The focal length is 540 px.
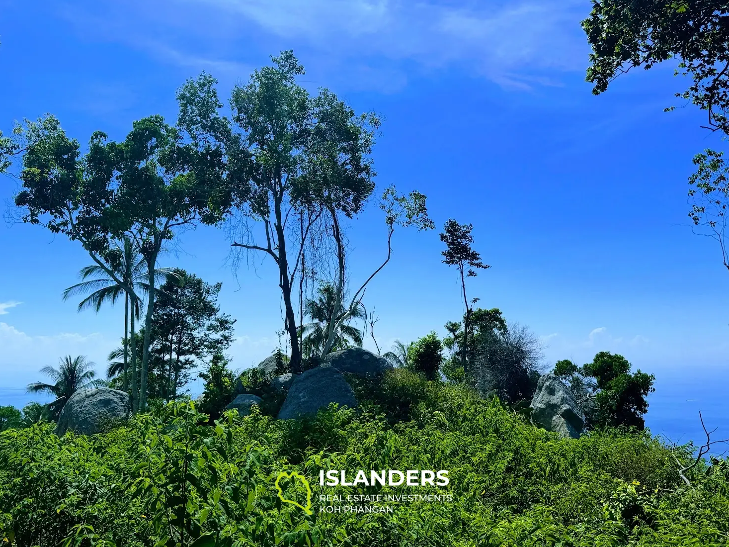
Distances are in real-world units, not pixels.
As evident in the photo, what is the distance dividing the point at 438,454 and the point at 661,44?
769 centimetres

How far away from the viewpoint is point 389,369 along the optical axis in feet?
53.2

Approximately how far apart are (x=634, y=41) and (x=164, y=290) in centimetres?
1902

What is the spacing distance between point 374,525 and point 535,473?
4.22 meters

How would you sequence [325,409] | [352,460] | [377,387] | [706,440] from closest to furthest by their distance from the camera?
[352,460] → [706,440] → [325,409] → [377,387]

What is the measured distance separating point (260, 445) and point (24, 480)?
1699 millimetres

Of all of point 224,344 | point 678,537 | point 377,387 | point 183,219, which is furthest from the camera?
point 224,344

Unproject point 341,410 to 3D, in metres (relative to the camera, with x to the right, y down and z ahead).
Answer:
(-0.36, 2.05, 8.23)

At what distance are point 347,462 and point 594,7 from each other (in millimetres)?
8839

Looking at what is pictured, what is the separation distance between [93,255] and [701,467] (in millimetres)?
16160

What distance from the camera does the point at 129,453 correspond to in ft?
13.9

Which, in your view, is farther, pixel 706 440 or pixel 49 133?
pixel 49 133

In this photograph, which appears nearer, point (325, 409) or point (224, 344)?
point (325, 409)

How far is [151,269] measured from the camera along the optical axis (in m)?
16.8

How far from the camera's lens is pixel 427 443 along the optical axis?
23.2 ft

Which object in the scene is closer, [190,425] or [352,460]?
[190,425]

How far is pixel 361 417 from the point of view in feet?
31.3

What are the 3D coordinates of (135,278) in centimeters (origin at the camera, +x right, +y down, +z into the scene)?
(-833, 16, 1955)

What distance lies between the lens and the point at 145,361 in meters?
15.4

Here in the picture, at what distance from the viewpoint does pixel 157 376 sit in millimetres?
22628

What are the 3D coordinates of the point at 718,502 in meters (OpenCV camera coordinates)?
(3.38, 2.19, 5.29)

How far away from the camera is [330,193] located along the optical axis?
1751 centimetres

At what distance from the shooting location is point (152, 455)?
113 inches
